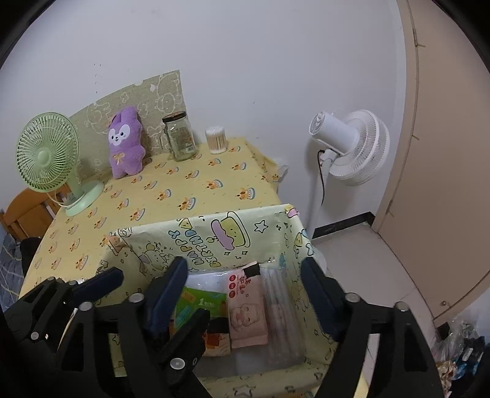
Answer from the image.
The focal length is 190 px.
**Next: the pink wipes pack at column 246, row 312 or the cotton swab tub, which is closer to the camera?**
pink wipes pack

**will need to grip the cotton swab tub, how wide is it
Use cm. No need to be exact.**
6

**Is the purple plush rabbit or is the green tissue pack at column 202, row 303 the farther one from the camera?**
purple plush rabbit

**Could you work out the distance between the green tissue pack at column 202, row 303 and the purple plush rabbit at column 125, row 142 in cm? No need to be exact.**
53

